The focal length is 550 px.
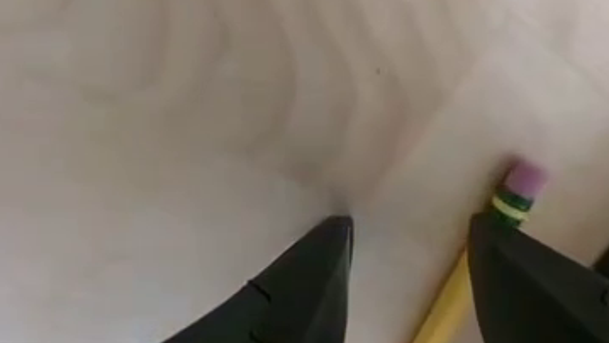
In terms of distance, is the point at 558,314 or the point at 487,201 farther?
the point at 487,201

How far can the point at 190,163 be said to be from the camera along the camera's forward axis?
0.280 ft

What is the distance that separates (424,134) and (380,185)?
1.2 cm

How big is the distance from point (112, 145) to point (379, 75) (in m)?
0.04

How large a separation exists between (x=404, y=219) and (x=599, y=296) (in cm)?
3.7

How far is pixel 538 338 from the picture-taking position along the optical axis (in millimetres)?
72

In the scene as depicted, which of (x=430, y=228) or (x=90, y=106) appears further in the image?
(x=430, y=228)

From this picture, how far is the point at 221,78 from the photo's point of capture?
0.08 meters

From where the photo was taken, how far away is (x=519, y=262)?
3.12 inches

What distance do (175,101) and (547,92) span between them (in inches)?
2.39

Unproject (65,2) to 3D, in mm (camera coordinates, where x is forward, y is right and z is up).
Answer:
(71, -30, 22)

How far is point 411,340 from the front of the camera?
115 mm

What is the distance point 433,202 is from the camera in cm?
9.8

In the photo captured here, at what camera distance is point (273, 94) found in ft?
0.27

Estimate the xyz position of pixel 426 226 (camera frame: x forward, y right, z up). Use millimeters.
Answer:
(100, 23, -10)

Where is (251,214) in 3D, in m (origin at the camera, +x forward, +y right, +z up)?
(0.092, -0.008, -0.007)

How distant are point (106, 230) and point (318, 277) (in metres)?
0.04

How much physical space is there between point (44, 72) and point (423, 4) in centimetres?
5.3

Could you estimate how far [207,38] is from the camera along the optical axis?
0.08 metres

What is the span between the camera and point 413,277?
0.11m
